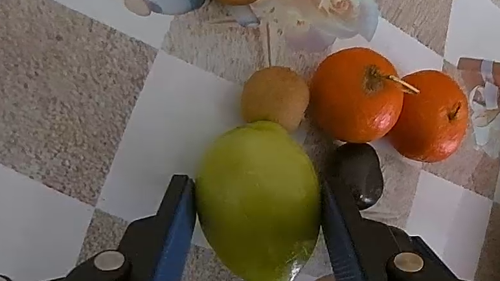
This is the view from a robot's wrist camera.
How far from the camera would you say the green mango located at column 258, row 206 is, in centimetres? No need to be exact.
11 cm.
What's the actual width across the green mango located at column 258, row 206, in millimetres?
38 mm.
